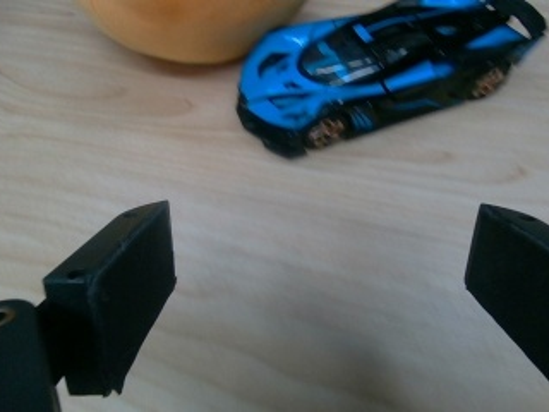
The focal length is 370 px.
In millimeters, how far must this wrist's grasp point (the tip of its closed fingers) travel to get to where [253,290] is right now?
48

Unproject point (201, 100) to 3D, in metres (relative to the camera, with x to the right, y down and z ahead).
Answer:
(-0.040, -0.057, 0.204)

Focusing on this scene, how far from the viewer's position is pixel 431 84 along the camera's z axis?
17.2cm

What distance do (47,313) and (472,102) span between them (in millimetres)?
206

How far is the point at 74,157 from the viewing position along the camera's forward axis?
187 mm

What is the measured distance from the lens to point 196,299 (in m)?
0.146

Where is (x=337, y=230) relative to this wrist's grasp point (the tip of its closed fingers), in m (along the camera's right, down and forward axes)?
(0.015, 0.004, 0.046)

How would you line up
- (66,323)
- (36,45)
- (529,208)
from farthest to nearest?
(36,45), (529,208), (66,323)

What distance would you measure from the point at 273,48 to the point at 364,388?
0.158 m

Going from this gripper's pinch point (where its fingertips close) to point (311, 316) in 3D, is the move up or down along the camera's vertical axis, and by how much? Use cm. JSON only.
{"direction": "down", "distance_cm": 3.5}

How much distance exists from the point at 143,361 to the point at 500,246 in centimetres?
12.1

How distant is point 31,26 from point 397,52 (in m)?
0.236

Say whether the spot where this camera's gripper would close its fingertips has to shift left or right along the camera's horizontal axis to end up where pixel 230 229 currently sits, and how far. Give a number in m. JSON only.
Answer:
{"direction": "left", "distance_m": 0.030}

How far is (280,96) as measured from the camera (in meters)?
0.174

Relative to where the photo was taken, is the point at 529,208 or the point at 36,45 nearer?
the point at 529,208

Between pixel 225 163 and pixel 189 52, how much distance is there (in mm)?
59

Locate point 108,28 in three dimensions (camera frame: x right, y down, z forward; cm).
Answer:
(-7.9, -8.4, 17.8)

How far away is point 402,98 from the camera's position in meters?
0.172

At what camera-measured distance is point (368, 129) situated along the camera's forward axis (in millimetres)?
180

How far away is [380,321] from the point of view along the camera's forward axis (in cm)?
13.8

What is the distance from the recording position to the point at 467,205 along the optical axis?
0.530 feet

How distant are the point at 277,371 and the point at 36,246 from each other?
4.53 inches

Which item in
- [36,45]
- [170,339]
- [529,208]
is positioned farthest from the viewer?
[36,45]

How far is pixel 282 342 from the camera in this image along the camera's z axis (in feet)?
0.445

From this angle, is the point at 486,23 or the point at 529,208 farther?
the point at 486,23

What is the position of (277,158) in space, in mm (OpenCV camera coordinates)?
(1, -23, 180)

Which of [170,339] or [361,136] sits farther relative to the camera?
[361,136]
